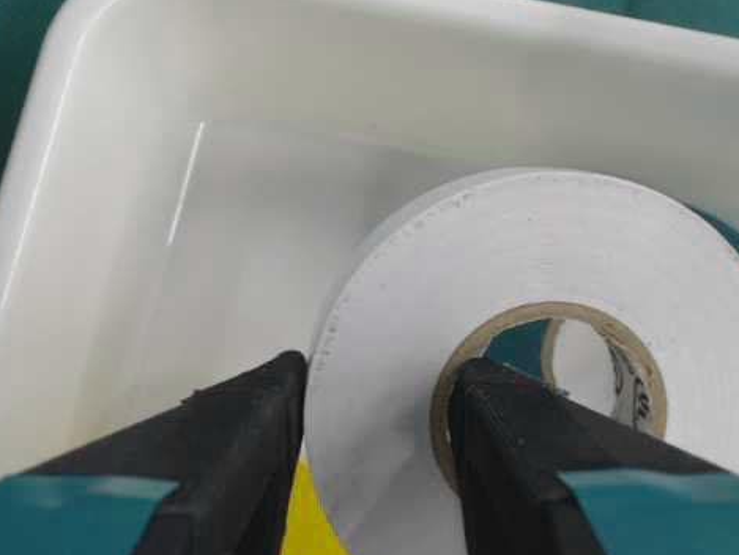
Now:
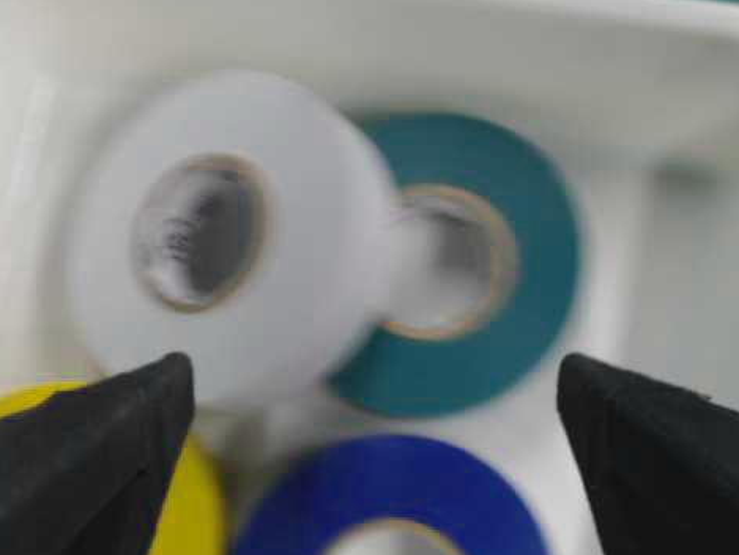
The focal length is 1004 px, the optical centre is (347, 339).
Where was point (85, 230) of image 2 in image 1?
[247, 288]
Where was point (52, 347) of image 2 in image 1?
hidden
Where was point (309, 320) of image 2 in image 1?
hidden
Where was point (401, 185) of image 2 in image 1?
hidden
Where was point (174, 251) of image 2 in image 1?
hidden
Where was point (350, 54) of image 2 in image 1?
[558, 116]
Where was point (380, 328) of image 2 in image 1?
hidden
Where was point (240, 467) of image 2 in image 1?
out of view
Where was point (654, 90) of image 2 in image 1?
out of view
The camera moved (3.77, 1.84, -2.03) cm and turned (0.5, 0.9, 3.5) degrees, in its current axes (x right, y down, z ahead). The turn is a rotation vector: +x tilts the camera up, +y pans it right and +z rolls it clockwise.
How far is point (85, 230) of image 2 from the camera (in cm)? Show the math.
In image 1: (247, 288)
Lens distortion: small
Corrected for the turn = (247, 288) rotated by (-0.5, -0.9, -3.5) degrees = (228, 303)
Parallax in x = 228 - 85 = 143 px
Pixels from centre = 228 - 347 = -119 px
Depth = (focal length * move right - pixels from centre * move ahead) / parallax = (1004 * 3.77 - (-119) * (-2.03)) / 143 = (3785.08 - 241.57) / 143 = 3543.51 / 143 = 24.8 cm
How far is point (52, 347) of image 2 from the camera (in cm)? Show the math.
In image 1: hidden, so can't triangulate
Depth ≈ 24.8 cm
